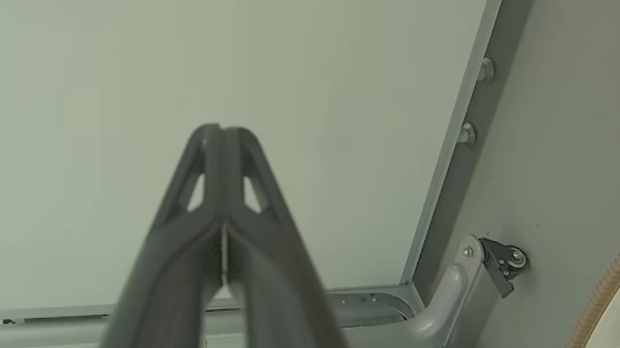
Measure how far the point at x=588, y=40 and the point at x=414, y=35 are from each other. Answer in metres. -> About 0.188 m, straight-line.
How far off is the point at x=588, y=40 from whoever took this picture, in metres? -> Its depth is about 0.666 m.
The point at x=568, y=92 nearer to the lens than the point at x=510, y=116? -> Yep
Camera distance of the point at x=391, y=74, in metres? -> Approximately 0.743 m.
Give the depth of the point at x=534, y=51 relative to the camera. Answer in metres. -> Maybe 0.757 m.
